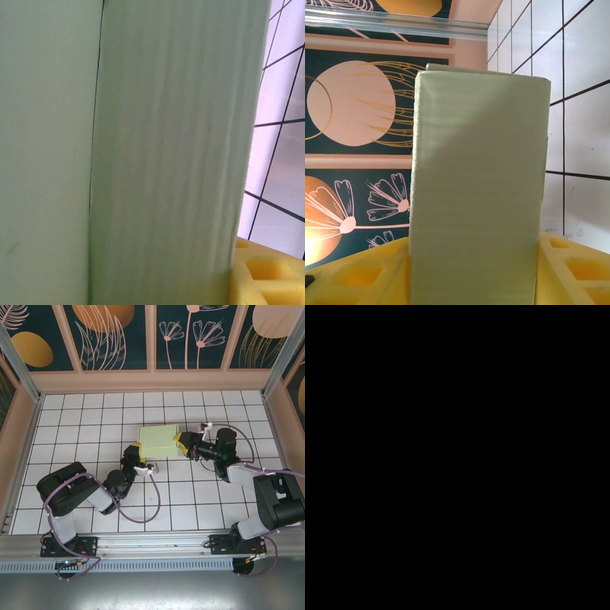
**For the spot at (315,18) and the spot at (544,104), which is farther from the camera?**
the spot at (315,18)

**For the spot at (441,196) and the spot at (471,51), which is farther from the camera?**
the spot at (471,51)

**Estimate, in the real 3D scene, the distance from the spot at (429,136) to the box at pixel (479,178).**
1.9 centimeters

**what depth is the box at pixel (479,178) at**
7.5 centimeters

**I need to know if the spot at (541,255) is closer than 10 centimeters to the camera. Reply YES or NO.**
YES

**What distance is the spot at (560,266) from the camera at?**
6.4 centimeters

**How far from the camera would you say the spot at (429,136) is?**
7.4 centimeters

